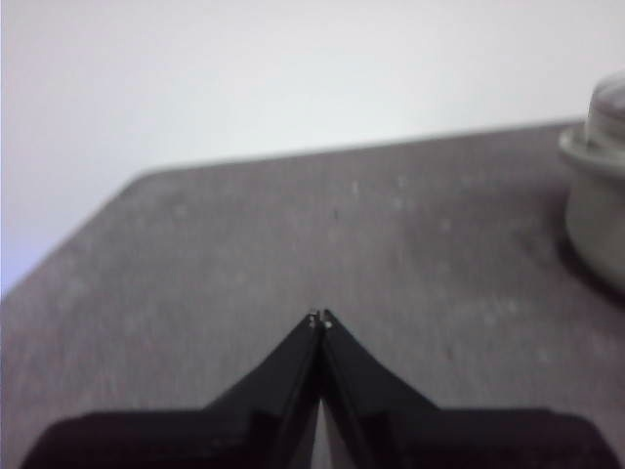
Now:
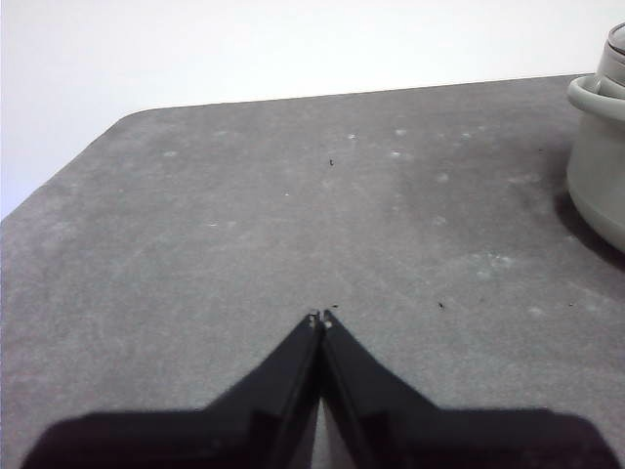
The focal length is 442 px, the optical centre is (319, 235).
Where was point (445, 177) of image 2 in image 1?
[448, 224]
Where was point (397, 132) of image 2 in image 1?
[400, 182]
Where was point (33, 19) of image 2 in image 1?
[53, 89]
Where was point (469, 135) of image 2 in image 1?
[469, 182]
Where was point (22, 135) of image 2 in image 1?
[40, 196]
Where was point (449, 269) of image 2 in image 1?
[455, 315]
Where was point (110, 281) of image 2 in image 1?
[123, 338]
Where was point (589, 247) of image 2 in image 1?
[592, 290]
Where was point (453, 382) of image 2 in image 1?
hidden
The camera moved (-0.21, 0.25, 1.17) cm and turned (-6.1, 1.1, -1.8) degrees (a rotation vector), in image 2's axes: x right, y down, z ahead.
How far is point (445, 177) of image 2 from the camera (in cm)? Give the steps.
Same point in image 1: (448, 224)
Lens distortion: small
Corrected for the turn = (448, 224) rotated by (6.1, -1.1, 1.8) degrees = (441, 181)
Parallax in x = 441 - 445 = -4 px, too small to triangulate
Depth by eye ≈ 46.7 cm
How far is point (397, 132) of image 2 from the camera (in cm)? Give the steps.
Same point in image 1: (400, 182)
Lens distortion: small
Corrected for the turn = (400, 182) rotated by (6.1, -1.1, 1.8) degrees = (395, 136)
Parallax in y = 136 - 132 = 4 px, too small to triangulate
Depth by eye ≈ 58.6 cm
